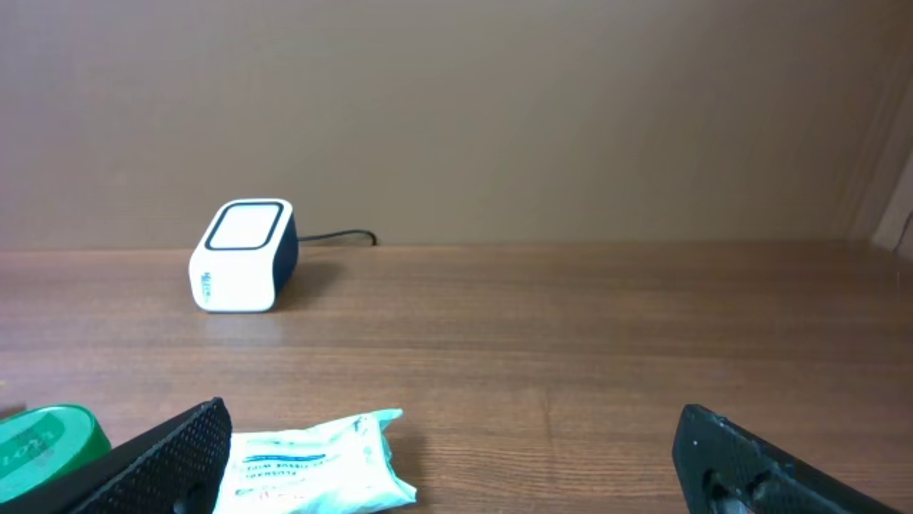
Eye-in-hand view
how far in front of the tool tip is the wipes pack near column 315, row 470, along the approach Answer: 0.122 metres
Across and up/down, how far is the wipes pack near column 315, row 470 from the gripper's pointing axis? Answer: Left: 0.081 metres, down: 0.157 metres
